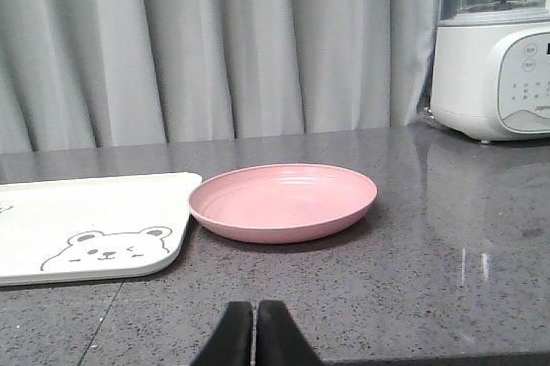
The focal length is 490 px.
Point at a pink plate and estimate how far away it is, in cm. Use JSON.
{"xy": [270, 203], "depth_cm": 54.6}
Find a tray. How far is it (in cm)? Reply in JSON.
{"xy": [96, 228], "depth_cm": 52.1}
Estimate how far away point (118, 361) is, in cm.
31.9
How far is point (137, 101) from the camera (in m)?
0.880
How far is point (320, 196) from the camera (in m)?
0.550
